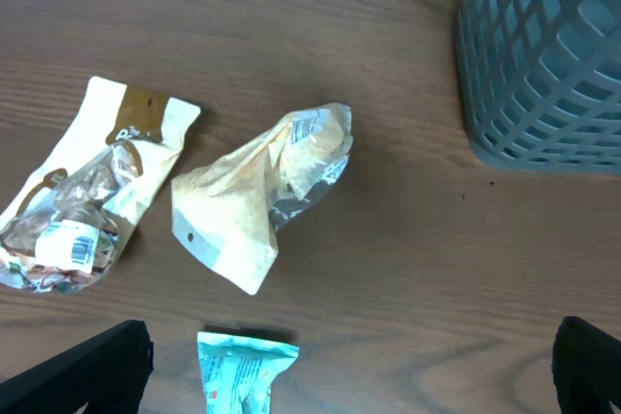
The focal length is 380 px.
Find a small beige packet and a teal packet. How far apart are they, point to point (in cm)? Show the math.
Small beige packet: pixel (237, 198), depth ≈ 31.5 cm
Teal packet: pixel (242, 361), depth ≈ 29.2 cm
Difference across the image ≈ 12.7 cm
Depth difference = 31.5 - 29.2 = 2.3 cm
Distance = √(difference across the image² + depth difference²) = √(12.7² + 2.3²) = 12.9 cm
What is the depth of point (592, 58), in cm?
22.9
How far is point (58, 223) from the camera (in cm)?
30.1
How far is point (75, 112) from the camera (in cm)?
39.2
